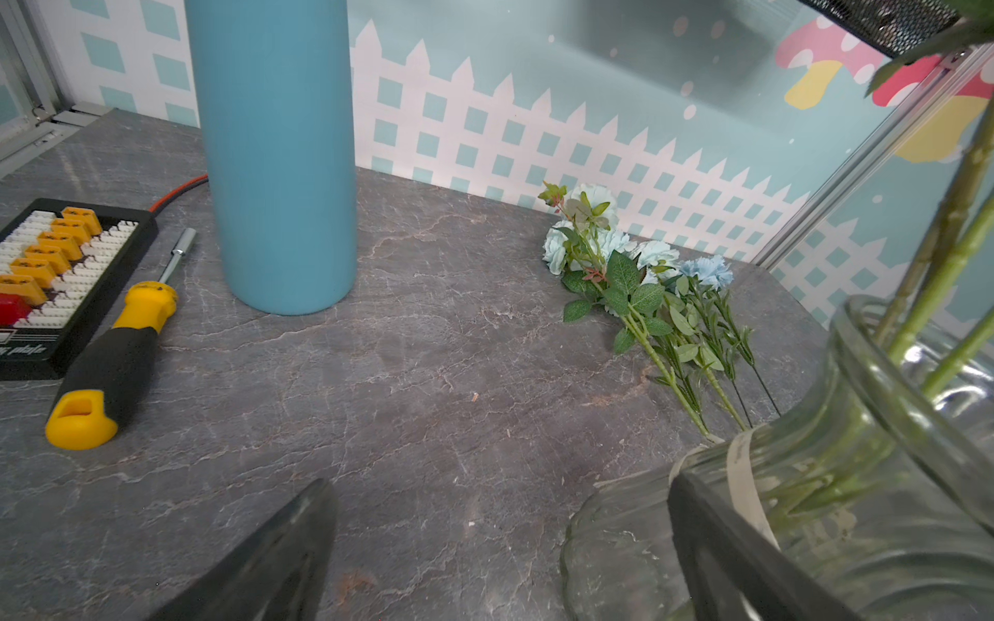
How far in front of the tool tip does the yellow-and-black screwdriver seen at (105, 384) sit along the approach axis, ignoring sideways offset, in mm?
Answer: 87
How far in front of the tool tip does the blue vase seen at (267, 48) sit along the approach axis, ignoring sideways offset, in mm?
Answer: 144
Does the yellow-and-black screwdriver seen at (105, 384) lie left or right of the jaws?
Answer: left
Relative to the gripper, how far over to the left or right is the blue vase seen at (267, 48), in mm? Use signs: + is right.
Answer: -116
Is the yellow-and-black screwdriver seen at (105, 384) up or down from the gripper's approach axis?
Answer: down
